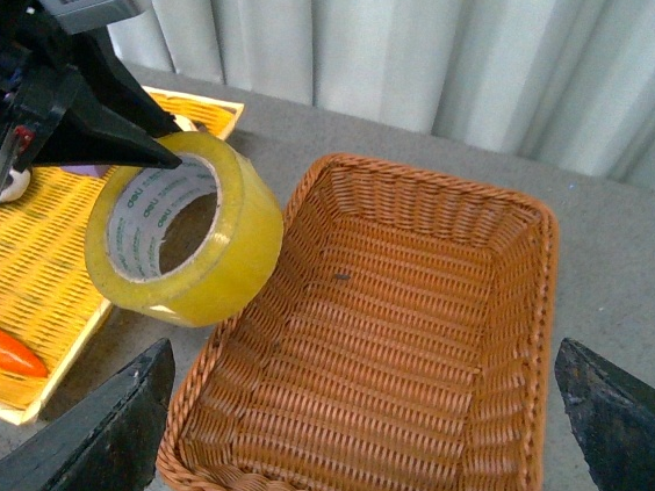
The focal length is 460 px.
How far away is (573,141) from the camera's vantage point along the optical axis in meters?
0.589

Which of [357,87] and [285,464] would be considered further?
[357,87]

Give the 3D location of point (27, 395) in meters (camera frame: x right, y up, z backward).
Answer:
(-0.236, -0.118, -0.355)

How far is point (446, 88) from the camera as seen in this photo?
602 millimetres

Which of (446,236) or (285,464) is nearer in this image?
(285,464)

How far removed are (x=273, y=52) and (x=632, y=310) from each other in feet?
1.694

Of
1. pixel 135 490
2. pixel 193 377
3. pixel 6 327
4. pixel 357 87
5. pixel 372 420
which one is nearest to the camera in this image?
pixel 135 490

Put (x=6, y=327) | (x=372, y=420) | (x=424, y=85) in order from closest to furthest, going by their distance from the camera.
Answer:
(x=372, y=420)
(x=6, y=327)
(x=424, y=85)

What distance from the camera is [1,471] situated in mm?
61

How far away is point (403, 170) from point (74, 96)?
0.327 metres

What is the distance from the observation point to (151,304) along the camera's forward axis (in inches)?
9.52

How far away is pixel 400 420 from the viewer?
0.367m

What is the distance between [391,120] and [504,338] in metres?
0.358

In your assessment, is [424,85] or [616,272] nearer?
[616,272]

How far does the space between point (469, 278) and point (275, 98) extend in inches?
15.82

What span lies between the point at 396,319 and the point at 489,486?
0.155 metres

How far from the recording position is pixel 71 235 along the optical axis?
493 millimetres

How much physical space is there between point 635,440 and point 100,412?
0.292ft

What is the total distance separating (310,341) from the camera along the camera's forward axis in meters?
0.410

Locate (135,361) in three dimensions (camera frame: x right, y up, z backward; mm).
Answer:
(-37, -22, -87)

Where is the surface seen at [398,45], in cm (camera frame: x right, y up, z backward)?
(8.5, 23.7, -54.9)

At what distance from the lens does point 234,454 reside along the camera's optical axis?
1.145ft

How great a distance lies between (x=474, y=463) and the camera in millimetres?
340
